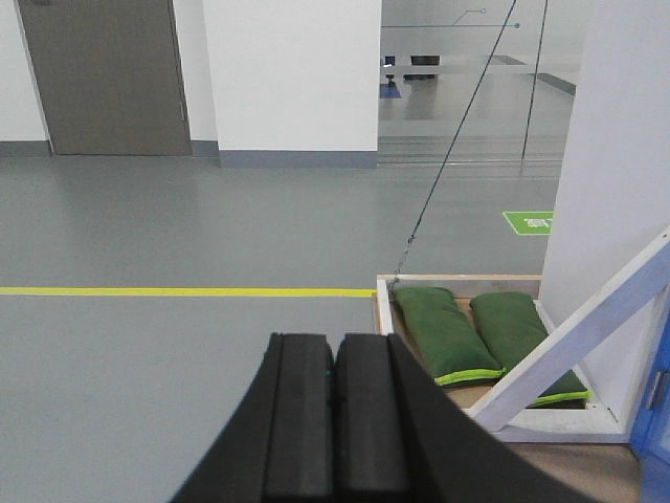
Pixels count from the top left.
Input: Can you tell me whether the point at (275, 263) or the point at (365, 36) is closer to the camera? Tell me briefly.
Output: The point at (275, 263) is in front.
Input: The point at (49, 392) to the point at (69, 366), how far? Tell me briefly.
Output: They're about 11 cm apart.
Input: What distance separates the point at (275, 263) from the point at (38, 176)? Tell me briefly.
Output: Roughly 193 cm.
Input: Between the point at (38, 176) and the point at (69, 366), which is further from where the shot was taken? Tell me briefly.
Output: The point at (38, 176) is the more distant one.
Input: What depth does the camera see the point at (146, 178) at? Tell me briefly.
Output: Maybe 307 cm.
